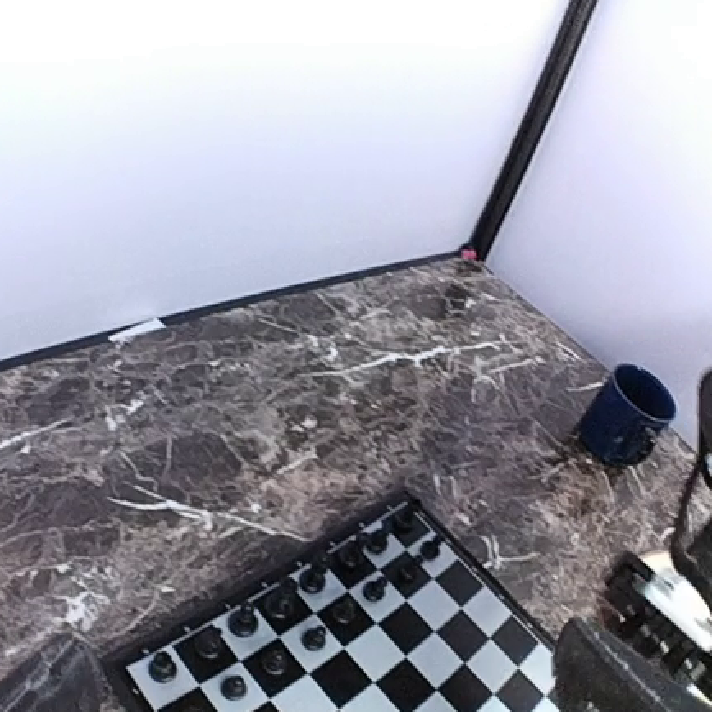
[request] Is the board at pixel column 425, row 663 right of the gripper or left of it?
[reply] Right
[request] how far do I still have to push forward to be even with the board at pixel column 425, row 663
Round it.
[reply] 17 cm
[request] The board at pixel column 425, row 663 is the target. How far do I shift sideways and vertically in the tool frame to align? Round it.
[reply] Right 7 cm, then down 24 cm
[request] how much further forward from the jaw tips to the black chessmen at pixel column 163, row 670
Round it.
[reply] 14 cm
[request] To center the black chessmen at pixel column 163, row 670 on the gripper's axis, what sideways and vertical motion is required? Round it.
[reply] Left 9 cm, then down 20 cm
